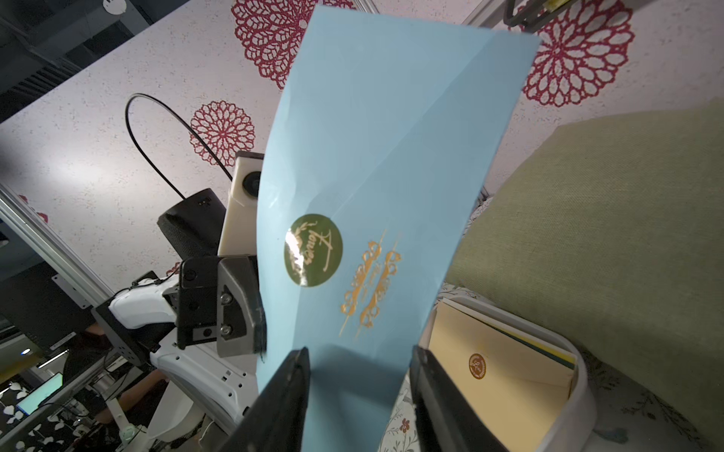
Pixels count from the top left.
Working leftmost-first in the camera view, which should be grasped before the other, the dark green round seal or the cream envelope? the dark green round seal
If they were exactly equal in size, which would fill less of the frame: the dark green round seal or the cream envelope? the cream envelope
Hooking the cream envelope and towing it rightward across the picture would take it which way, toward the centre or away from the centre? away from the centre
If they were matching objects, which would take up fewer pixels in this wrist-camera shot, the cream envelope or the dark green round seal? the cream envelope
